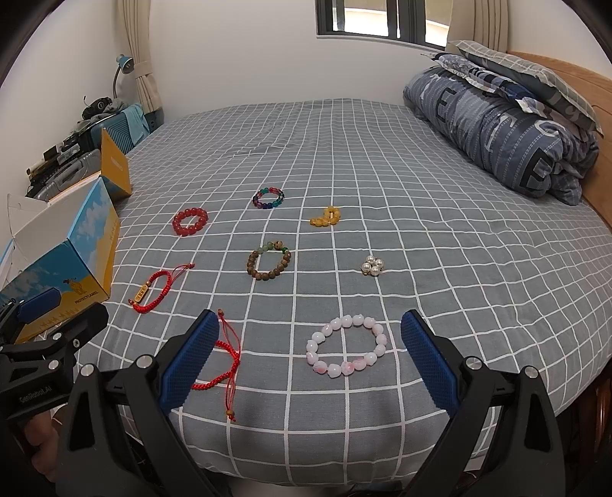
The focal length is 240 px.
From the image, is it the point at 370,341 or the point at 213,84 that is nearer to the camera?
the point at 370,341

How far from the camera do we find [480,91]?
0.521 m

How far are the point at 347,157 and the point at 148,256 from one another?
539 mm

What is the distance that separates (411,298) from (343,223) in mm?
158

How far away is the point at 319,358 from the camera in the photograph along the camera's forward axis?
0.202m

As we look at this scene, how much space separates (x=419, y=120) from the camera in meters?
0.913

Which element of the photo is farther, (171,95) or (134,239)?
(171,95)

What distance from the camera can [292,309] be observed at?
0.805 feet

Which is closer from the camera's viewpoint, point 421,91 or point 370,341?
point 370,341

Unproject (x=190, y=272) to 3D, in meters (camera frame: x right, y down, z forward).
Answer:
(-0.166, 0.032, 0.289)

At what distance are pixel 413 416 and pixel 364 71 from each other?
1344mm

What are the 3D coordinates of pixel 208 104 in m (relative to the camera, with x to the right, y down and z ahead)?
(-0.599, -0.828, 1.072)

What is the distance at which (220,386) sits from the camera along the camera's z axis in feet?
0.579

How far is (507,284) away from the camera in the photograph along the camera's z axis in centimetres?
25.0

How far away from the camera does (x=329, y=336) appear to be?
0.220 meters

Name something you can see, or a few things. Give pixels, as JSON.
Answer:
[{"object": "pink bead bracelet", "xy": [346, 351]}]

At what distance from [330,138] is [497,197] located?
0.563 meters

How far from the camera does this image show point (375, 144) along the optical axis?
705 mm
